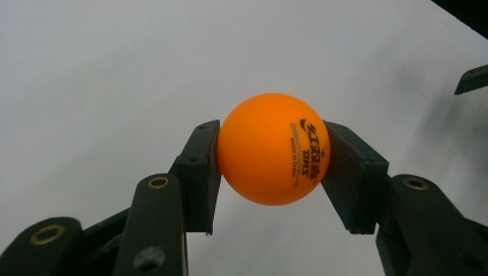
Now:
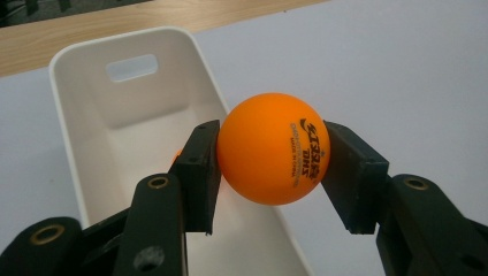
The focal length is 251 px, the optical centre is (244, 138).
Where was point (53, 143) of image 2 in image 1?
out of view
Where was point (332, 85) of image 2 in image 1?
[124, 80]
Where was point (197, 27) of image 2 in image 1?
out of view
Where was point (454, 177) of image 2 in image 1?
hidden
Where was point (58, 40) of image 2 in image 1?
out of view
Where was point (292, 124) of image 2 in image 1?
moved
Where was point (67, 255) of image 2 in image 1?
on the gripper
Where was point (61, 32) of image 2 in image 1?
out of view
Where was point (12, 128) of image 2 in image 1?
out of view
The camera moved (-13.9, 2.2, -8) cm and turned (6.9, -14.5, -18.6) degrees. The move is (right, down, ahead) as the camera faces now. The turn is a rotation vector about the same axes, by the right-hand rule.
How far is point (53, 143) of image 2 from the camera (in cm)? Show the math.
Match in image 1: out of view, so can't triangulate
Depth by eye ≈ 23.9 cm
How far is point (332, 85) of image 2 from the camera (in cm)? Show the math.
Match in image 1: (124, 80)
Lens distortion: small
Without the rotation = (124, 80) rotated by (-6.9, 14.5, 18.6) degrees = (213, 92)
Parallax in x = 213 - 332 = -119 px
Pixels from centre = 213 - 244 = -31 px
Depth = (focal length * move right - pixels from centre * move ahead) / parallax = (251 * (-13.9) - (-31) * (-8)) / (-119) = (-3488.9 - 248) / (-119) = -3736.9 / (-119) = 31.4 cm
